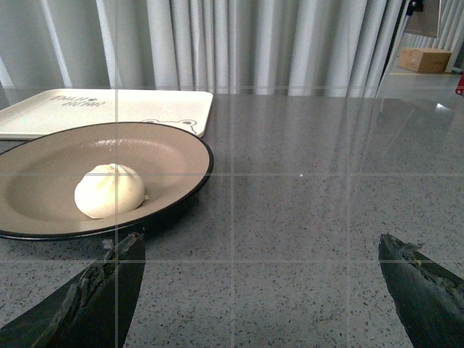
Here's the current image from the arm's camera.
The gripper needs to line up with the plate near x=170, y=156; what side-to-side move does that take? It's 0.080 m left.
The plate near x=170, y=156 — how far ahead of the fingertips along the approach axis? 0.226 m in the pointing direction.
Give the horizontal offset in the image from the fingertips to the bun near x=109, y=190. Estimate: 0.108 m left.
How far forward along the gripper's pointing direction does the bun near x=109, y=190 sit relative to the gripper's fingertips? 0.121 m or so.
